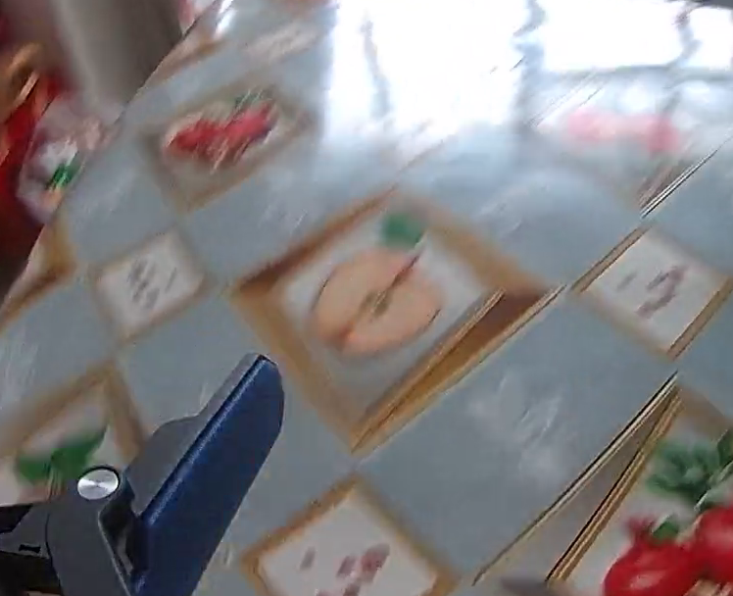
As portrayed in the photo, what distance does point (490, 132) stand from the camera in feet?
1.285

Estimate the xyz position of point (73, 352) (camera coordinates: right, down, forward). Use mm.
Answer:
(-176, 38, 330)

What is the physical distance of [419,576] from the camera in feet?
0.743

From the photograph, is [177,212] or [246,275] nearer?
[246,275]

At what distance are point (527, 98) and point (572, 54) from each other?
0.256 feet

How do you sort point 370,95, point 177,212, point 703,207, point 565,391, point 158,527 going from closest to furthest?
point 158,527 → point 565,391 → point 703,207 → point 177,212 → point 370,95

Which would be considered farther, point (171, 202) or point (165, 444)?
point (171, 202)

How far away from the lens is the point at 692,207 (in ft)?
1.036

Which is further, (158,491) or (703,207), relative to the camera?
(703,207)

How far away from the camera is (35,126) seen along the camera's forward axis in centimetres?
110.3

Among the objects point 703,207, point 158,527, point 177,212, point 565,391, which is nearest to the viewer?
point 158,527

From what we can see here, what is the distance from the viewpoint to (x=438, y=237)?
1.115 feet

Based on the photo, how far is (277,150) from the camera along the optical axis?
0.420 metres

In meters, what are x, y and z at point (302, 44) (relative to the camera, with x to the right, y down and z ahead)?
(-0.068, -0.229, 0.523)

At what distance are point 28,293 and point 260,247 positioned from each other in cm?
17.2

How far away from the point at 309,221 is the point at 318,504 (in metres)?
0.177

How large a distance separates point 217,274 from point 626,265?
9.19 inches

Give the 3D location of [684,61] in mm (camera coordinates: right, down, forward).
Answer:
(254, -191, 412)

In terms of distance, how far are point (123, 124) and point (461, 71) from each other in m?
0.295

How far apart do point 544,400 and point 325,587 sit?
0.129 m

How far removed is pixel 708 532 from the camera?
0.206 m

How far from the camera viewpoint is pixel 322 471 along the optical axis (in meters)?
0.265

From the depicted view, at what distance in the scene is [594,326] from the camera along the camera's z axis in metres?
0.283
